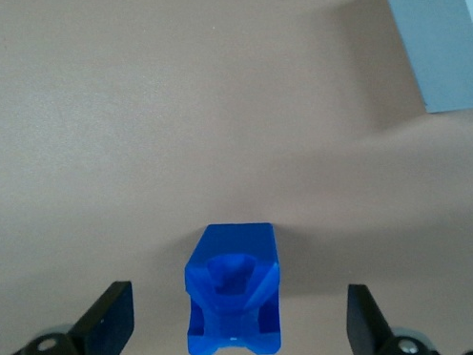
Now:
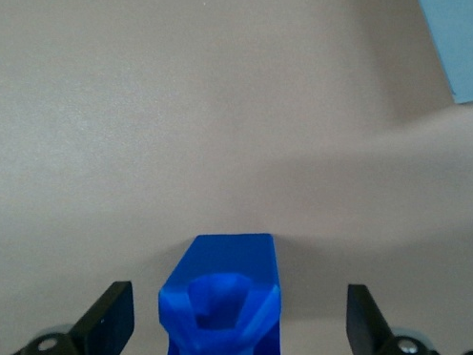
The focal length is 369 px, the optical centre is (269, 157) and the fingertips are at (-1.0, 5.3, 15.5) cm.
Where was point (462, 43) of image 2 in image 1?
[430, 64]
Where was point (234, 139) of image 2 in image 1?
[239, 143]
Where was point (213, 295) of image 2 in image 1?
[225, 271]
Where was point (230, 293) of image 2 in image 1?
[239, 269]
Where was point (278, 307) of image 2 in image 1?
[278, 279]
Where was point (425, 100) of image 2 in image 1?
[402, 110]
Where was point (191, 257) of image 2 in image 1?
[206, 241]
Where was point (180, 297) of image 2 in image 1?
[202, 271]
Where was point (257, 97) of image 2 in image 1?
[259, 107]
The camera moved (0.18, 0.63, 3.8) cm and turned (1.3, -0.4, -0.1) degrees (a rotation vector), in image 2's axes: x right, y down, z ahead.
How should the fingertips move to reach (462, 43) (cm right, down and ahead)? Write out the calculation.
Same point in image 1: (430, 64)
Lens distortion: small
Corrected for the turn = (430, 64) rotated by (-1.3, 0.4, 0.1) degrees = (432, 73)
Shift in x = 432 - 462 = -30 px
Pixels from centre = 432 - 269 = 163 px
Depth = (focal length * move right - pixels from centre * move ahead) / shift = (369 * 0.18 - 163 * 3.8) / (-30) = (66.42 - 619.4) / (-30) = -552.98 / (-30) = 18.4 cm
Right of the camera ≈ 9.8 cm
Down from the camera ≈ -5.7 cm
Offset = (right, down, depth) - fingertips = (9.8, -5.7, 18.4) - (-1.0, 5.3, 15.5) = (10.8, -11.0, 2.9) cm
If I closed now, would that point be between the fingertips? no
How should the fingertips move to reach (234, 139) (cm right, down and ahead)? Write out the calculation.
Same point in image 1: (239, 143)
Lens distortion: small
Corrected for the turn = (239, 143) rotated by (-1.3, 0.4, 0.1) degrees = (242, 151)
Shift in y = 151 - 139 = 12 px
Pixels from centre = 151 - 157 = -6 px
Depth = (focal length * move down - pixels from centre * move ahead) / shift = (369 * 0.63 - (-6) * 3.8) / 12 = (232.47 - (-22.8)) / 12 = 255.27 / 12 = 21.3 cm
Right of the camera = (x - centre x) * depth / focal length = (234 - 269) * 21.3 / 369 = -2.0 cm
Down from the camera = (y - centre y) * depth / focal length = (139 - 157) * 21.3 / 369 = -1.0 cm
Offset = (right, down, depth) - fingertips = (-2.0, -1.0, 21.3) - (-1.0, 5.3, 15.5) = (-1.0, -6.3, 5.8) cm
If I closed now, would that point be between the fingertips? no
